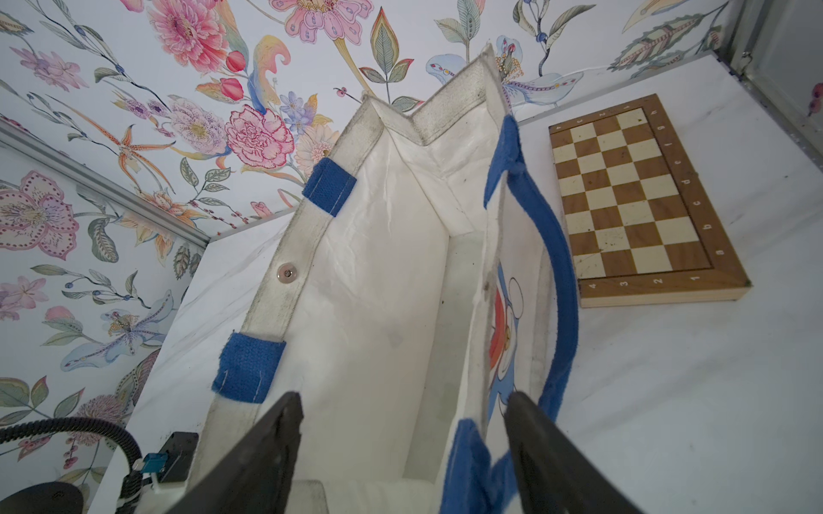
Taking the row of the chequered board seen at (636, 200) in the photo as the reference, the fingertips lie below it.
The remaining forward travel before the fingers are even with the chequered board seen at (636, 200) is 0.23 m.
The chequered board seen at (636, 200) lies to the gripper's right.
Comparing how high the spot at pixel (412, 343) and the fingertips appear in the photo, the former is higher.
